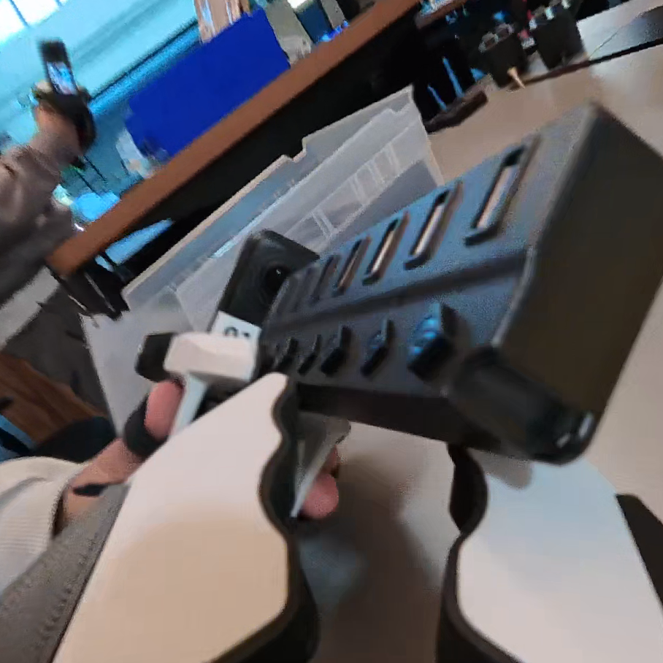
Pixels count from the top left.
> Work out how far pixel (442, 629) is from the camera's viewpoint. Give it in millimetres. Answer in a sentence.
The camera's distance to pixel (442, 629) comes out to 73 mm.
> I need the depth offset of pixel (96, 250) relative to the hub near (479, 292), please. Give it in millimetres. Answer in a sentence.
From the viewpoint, pixel (96, 250) is farther than the hub near (479, 292) by approximately 734 mm.
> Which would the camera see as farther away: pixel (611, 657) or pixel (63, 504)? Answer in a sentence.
Comparing pixel (63, 504) and pixel (611, 657), the more distant object is pixel (63, 504).
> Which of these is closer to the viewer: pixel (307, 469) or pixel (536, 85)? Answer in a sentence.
Measured from the camera, the closer of pixel (307, 469) and pixel (536, 85) is pixel (307, 469).
